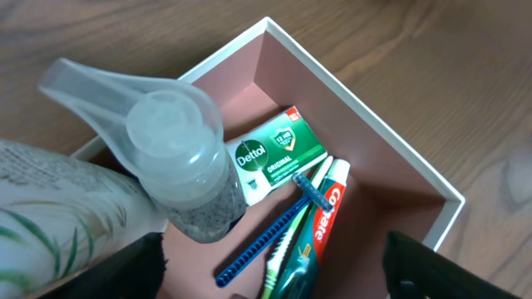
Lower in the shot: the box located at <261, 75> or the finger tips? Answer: In the shot, the finger tips appear lower than the box located at <261, 75>.
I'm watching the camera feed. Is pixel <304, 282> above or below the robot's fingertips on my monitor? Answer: Pixel <304, 282> appears below the robot's fingertips in the image.
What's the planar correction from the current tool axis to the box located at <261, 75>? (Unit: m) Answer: The gripper should go 0.006 m left and 0.022 m up.
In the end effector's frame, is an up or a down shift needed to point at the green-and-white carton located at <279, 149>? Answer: The gripper should go down.
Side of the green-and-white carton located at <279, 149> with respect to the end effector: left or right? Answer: Right, as far as I can tell.
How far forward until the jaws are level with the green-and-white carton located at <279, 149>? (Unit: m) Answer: Roughly 0.139 m.
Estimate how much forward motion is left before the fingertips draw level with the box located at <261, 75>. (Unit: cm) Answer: Roughly 19.1 cm ahead of the tips.
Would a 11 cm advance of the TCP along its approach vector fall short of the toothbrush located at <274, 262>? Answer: No.
